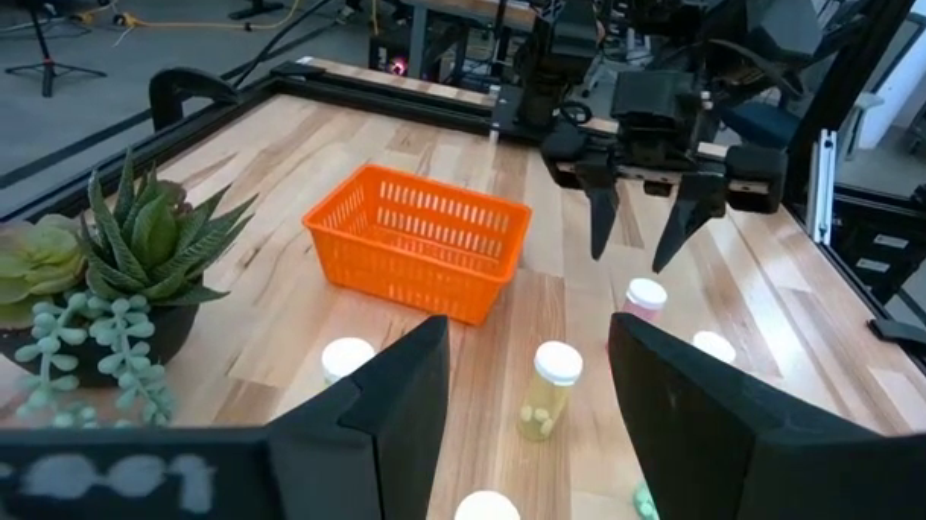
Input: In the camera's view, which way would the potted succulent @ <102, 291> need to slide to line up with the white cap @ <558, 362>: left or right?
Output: Right
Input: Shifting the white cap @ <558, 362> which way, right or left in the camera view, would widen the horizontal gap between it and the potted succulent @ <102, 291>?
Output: Right
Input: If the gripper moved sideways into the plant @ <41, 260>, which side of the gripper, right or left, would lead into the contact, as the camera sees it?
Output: Left
